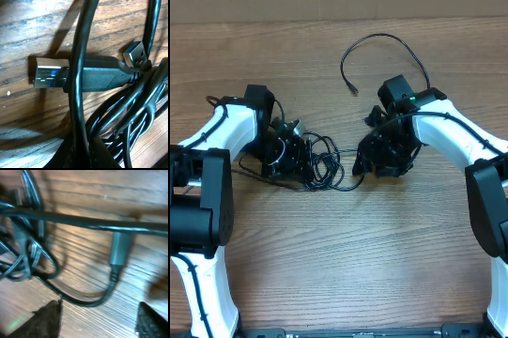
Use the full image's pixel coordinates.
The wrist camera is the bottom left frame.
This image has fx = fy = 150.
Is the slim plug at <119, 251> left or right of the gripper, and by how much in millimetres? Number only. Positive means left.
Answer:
-11
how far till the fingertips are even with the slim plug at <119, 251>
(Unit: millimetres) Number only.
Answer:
11
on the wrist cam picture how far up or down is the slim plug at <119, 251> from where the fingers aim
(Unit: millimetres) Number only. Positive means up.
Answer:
34
